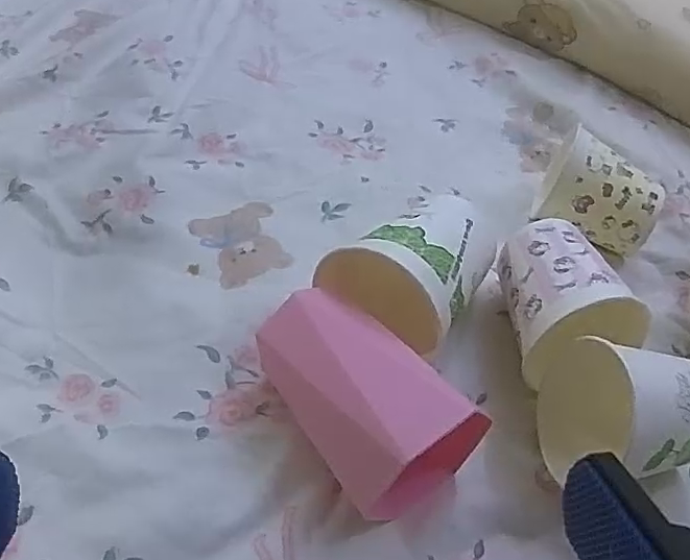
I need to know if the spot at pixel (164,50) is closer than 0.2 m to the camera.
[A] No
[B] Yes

A

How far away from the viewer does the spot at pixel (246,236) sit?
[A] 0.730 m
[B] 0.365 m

B

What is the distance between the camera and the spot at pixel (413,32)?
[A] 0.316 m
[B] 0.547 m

B

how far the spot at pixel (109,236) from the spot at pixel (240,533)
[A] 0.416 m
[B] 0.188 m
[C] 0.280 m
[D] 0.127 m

B

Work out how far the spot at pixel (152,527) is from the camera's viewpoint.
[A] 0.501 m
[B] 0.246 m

B

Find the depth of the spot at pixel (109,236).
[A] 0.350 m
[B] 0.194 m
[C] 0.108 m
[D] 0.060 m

A

